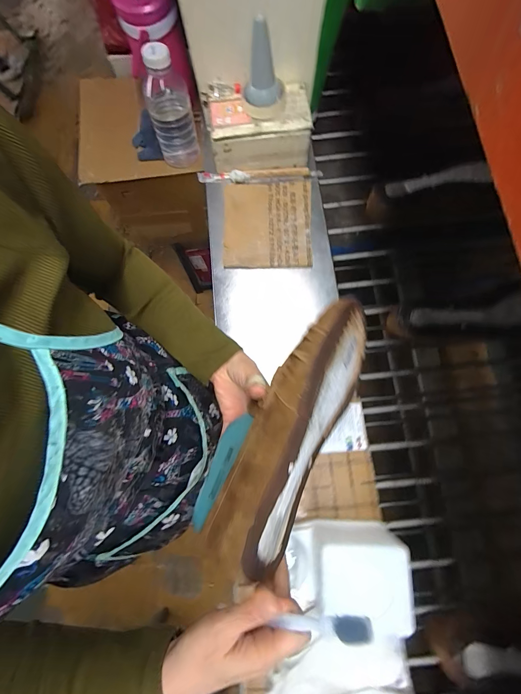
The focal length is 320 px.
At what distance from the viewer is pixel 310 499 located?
51.3cm

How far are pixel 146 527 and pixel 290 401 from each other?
23.8 centimetres

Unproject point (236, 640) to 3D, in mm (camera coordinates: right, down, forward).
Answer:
(-19, 230, 249)

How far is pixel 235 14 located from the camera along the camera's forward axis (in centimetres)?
55.1

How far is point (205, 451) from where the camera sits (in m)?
0.388

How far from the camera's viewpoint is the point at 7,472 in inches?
7.45

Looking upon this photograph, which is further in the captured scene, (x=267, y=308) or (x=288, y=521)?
(x=267, y=308)

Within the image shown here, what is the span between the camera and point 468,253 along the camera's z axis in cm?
76.6

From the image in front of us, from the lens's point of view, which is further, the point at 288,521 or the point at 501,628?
the point at 501,628

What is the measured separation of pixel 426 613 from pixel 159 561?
1.035 metres

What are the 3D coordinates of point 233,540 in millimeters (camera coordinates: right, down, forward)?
(-22, 162, 265)

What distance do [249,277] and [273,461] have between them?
0.431m

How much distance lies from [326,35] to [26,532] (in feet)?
2.667

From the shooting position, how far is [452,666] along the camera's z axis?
0.462 metres

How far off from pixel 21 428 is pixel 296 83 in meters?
0.754

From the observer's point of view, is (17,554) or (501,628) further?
(501,628)

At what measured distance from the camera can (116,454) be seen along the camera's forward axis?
0.684 ft

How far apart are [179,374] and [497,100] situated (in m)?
0.383

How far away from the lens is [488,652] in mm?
443

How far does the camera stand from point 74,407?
0.183 meters

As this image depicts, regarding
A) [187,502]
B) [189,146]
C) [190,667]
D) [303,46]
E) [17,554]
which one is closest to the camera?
[17,554]

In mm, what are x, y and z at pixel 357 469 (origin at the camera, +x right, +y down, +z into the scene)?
(158, 200, 517)

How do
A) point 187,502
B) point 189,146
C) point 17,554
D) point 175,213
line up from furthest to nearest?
point 175,213
point 189,146
point 187,502
point 17,554
